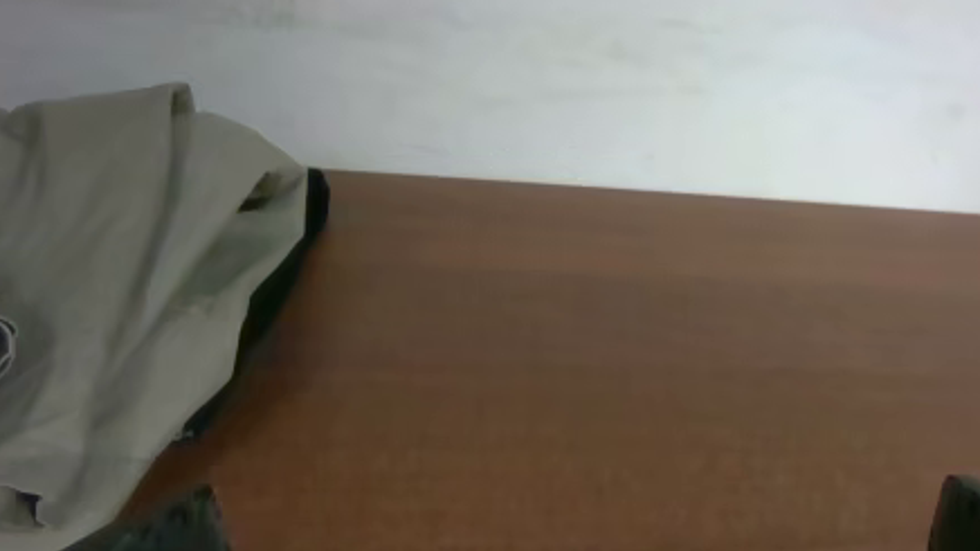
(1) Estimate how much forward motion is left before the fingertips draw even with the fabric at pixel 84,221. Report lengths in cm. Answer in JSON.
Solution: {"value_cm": 22.8}
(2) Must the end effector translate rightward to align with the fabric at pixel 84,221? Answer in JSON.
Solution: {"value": false}
